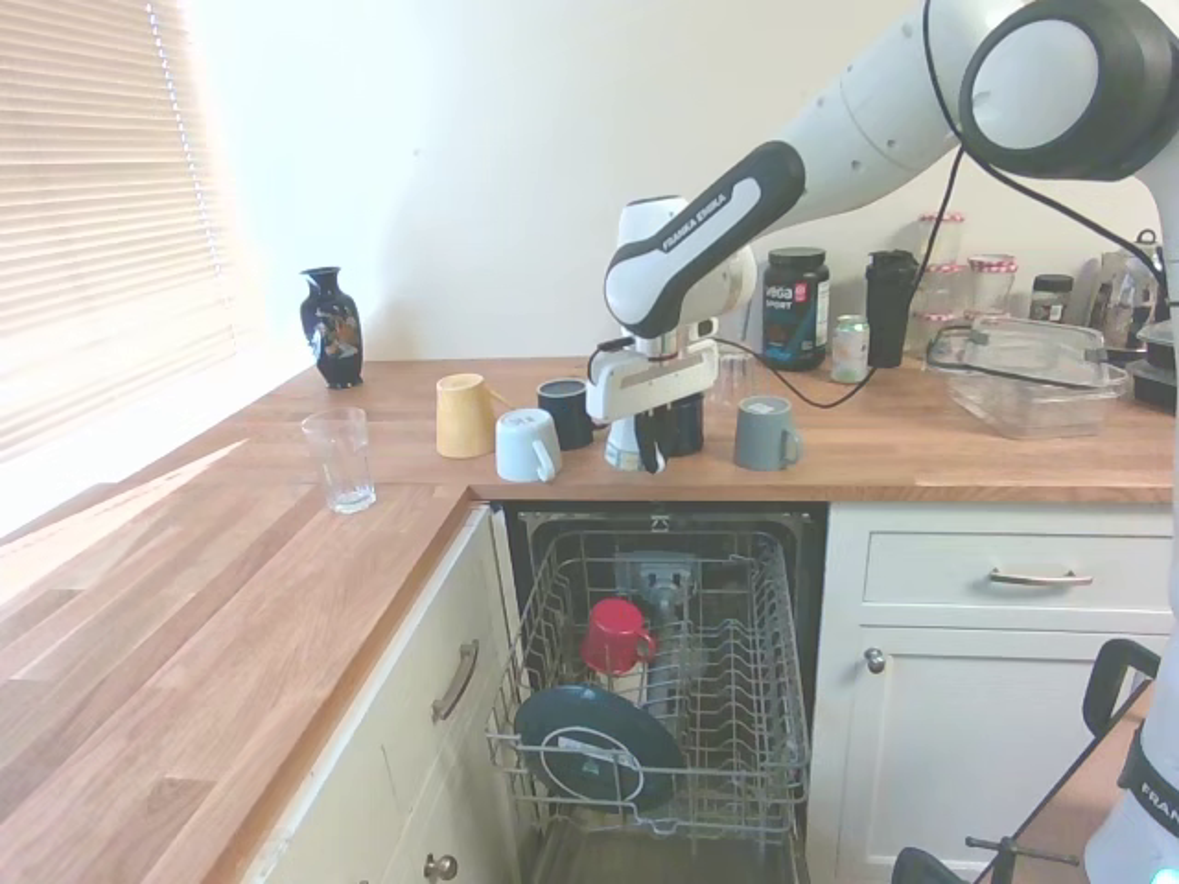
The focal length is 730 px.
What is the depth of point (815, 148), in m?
0.606
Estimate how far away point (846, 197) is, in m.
0.624
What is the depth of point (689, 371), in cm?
95.8
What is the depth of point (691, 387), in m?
0.969
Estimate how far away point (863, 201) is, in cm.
63.7
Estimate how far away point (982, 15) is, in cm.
50.6
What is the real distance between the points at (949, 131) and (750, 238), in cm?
17.2
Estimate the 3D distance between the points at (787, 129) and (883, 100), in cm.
8.6
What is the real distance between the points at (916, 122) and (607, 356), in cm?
42.2
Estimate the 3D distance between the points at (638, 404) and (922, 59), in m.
0.485
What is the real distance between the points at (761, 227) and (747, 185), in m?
0.038
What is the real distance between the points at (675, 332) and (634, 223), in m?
0.137
